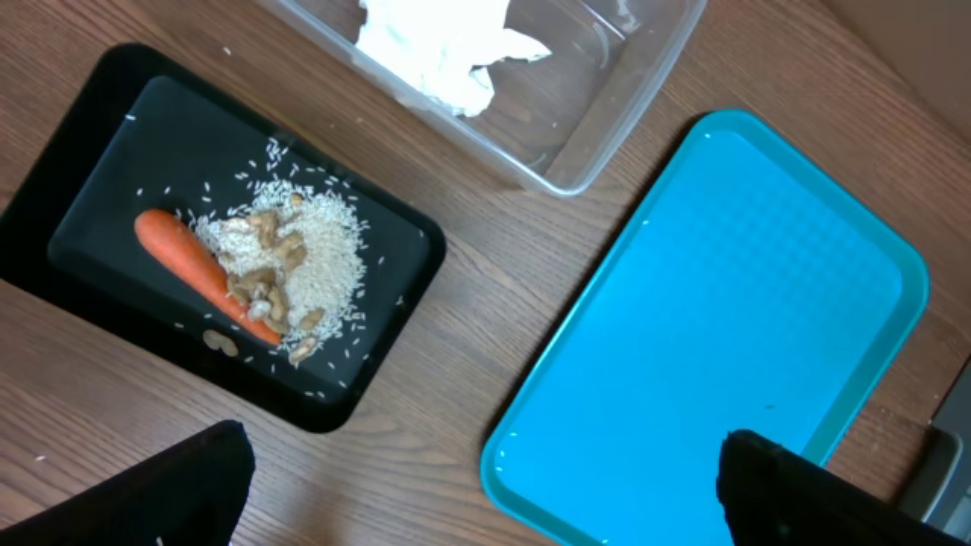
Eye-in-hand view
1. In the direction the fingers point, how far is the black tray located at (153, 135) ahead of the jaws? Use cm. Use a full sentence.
The forward distance from the fingertips along the gripper's axis to the black tray located at (153, 135) is 30.6 cm.
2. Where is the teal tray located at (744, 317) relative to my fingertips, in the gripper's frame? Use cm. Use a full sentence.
The TCP reaches the teal tray located at (744, 317) after a tool-frame translation of 24.2 cm to the right, 16.9 cm down and 33.0 cm forward.
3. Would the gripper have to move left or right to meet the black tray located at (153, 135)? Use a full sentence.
The side of the gripper that the black tray located at (153, 135) is on is the left.
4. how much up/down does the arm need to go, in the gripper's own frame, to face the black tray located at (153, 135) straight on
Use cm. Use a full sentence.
Measured in the wrist cam image, the black tray located at (153, 135)'s vertical distance from the end effector's aim line is 0.4 cm up.
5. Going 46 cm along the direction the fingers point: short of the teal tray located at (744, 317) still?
No
